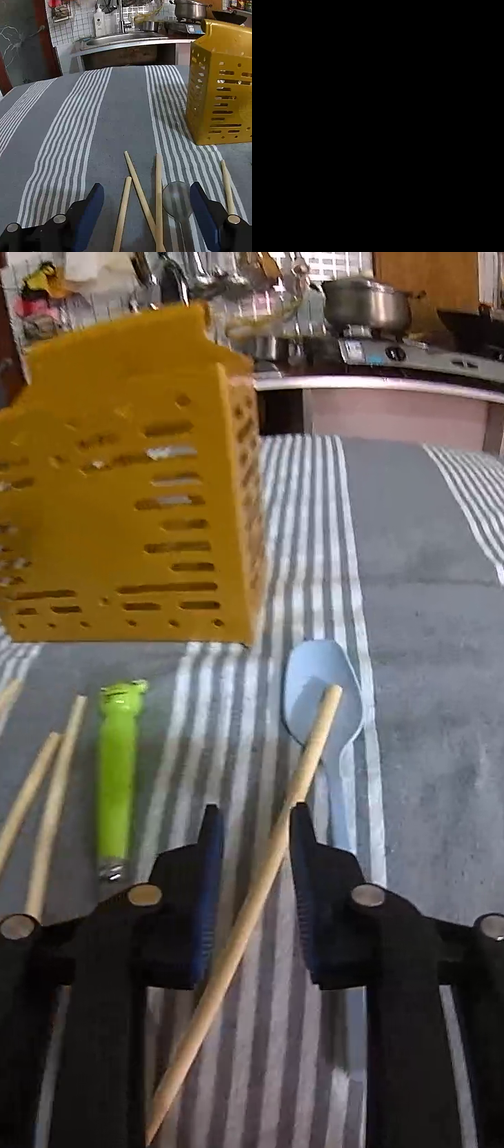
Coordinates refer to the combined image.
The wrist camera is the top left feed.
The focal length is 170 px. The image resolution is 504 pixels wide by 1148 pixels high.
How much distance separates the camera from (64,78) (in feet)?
1.550

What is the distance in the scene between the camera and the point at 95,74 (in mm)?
447

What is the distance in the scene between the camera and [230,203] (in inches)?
5.55

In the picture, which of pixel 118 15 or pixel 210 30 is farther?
pixel 118 15

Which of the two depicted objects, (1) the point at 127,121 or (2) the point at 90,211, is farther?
(1) the point at 127,121

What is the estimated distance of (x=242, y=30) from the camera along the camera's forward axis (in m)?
0.183

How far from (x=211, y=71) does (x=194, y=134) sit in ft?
0.314

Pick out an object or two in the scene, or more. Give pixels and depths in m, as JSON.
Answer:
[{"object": "metal spoon", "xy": [177, 197], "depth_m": 0.161}, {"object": "grey striped tablecloth", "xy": [80, 133], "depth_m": 0.263}, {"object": "yellow slotted utensil holder", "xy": [240, 98], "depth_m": 0.173}]

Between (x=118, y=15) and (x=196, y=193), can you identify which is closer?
(x=196, y=193)

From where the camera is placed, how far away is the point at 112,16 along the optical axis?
1.158 metres

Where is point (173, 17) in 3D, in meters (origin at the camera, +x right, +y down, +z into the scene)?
(0.371, -0.954, 1.226)

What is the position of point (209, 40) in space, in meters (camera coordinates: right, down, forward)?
(0.113, -0.125, 0.200)

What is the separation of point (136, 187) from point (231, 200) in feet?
0.354

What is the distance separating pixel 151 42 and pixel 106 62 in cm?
28.6

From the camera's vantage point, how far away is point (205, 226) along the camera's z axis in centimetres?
7.3

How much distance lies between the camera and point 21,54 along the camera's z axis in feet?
3.917

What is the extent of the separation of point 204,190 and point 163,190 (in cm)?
4.7

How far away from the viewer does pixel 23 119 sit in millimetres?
322
